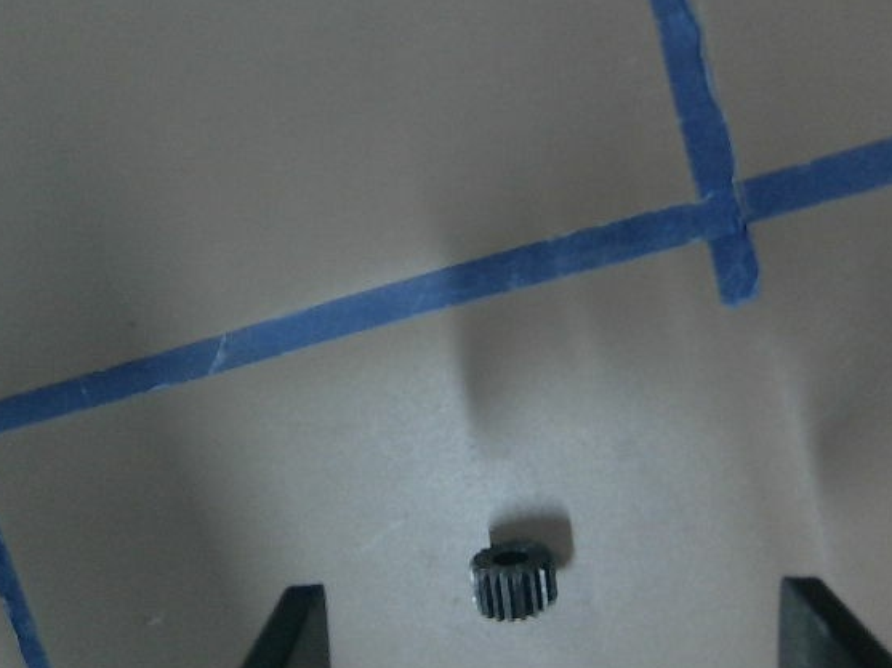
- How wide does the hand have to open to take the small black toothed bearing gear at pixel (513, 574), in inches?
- In reality, the small black toothed bearing gear at pixel (513, 574) is 0.8 inches wide.
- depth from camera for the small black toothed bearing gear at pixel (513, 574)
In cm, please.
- The camera is separated from the small black toothed bearing gear at pixel (513, 574) by 18.7 centimetres.
